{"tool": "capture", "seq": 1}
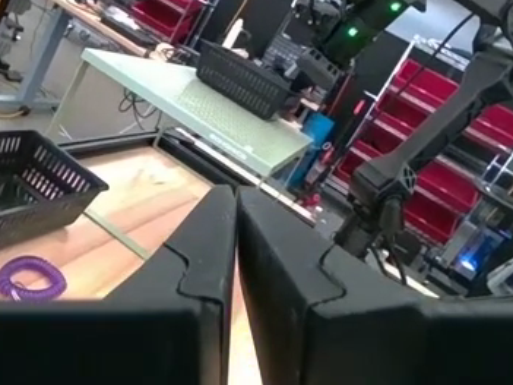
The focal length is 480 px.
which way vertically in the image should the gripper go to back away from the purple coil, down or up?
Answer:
Up
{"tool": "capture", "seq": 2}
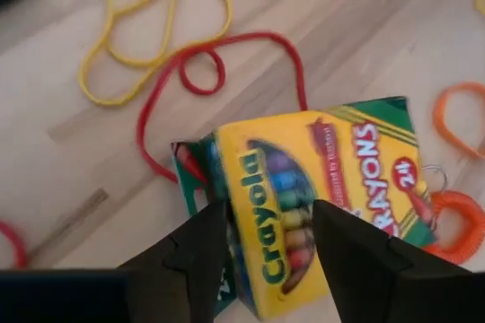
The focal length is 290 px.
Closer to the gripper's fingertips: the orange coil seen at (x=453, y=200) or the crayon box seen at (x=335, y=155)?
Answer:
The crayon box
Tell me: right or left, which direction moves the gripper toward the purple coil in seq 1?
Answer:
Left
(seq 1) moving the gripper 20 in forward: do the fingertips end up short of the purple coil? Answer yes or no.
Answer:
No
